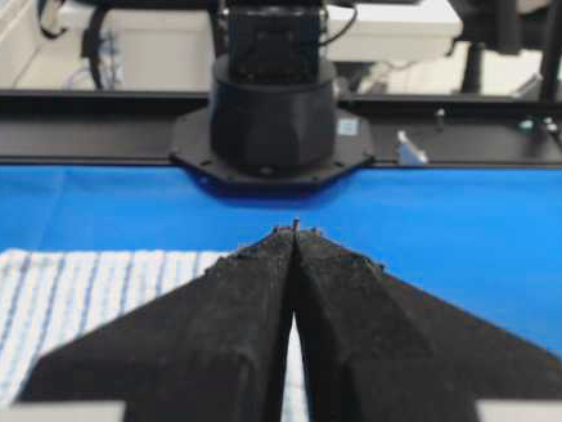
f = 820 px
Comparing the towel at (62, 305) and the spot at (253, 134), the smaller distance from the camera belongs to the towel at (62, 305).
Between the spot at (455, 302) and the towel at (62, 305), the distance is 29.8 centimeters.
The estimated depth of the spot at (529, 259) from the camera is 69.2 centimeters.
